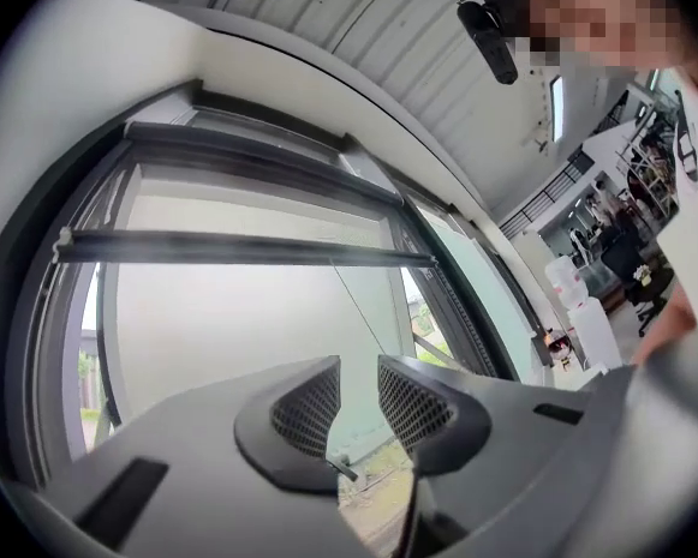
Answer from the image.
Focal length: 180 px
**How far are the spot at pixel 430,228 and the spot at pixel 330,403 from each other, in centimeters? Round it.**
about 67 centimeters

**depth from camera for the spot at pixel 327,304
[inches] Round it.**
about 20 inches

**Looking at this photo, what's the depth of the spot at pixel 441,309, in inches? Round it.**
about 22 inches

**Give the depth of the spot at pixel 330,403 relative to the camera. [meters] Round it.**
about 0.10 meters

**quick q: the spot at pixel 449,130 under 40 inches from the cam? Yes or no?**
no

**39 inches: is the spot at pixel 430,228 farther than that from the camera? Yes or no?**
no

